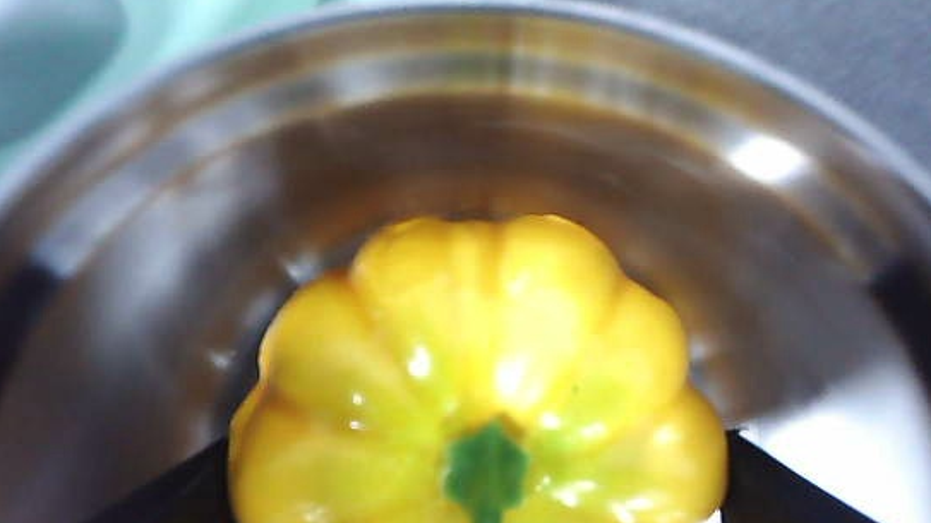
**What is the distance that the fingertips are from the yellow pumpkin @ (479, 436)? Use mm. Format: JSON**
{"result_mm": 27}

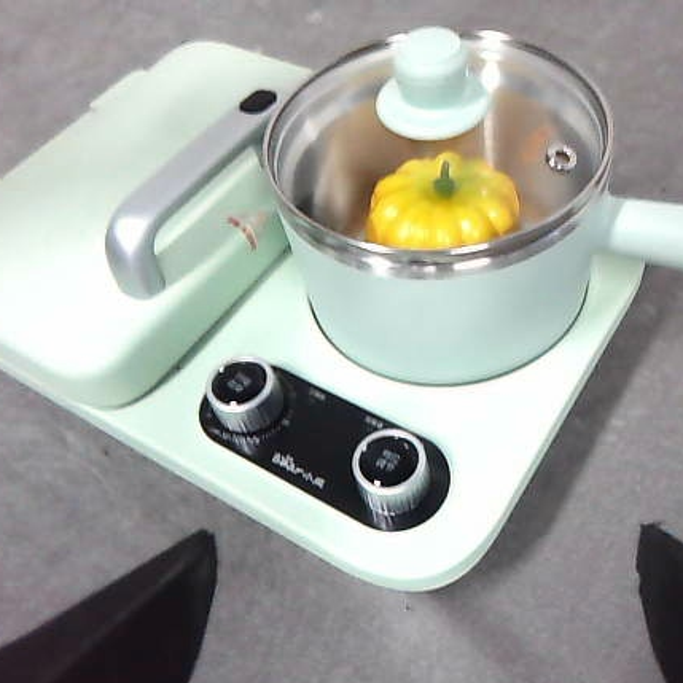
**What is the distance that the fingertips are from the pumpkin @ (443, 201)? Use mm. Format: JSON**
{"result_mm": 260}

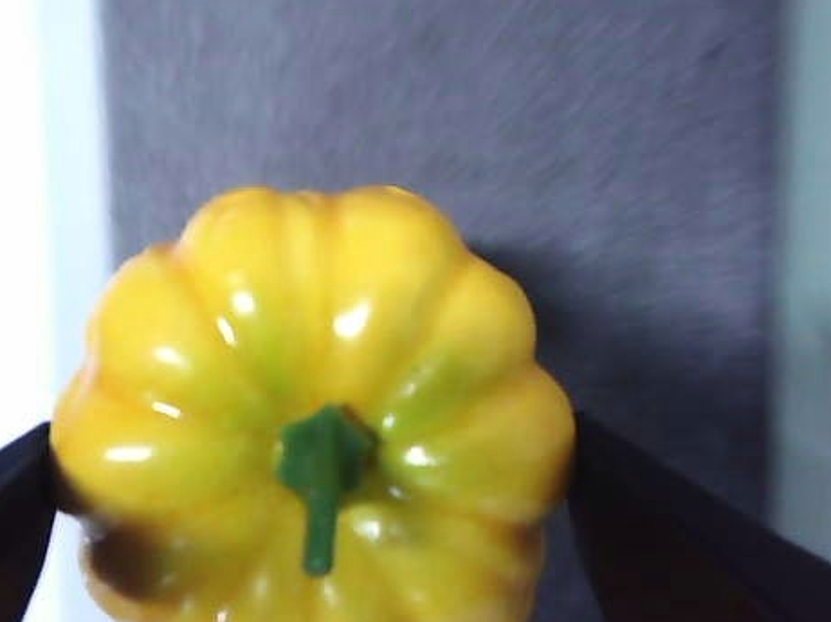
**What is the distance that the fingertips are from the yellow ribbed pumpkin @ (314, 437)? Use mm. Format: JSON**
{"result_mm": 29}

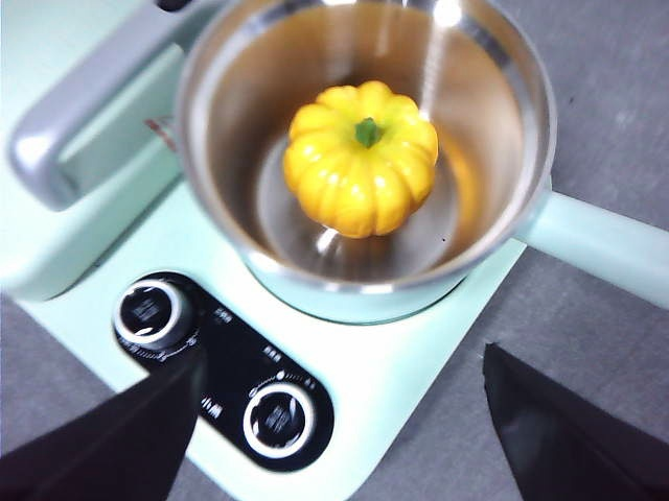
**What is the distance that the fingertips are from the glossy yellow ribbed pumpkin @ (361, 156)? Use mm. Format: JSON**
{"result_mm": 126}

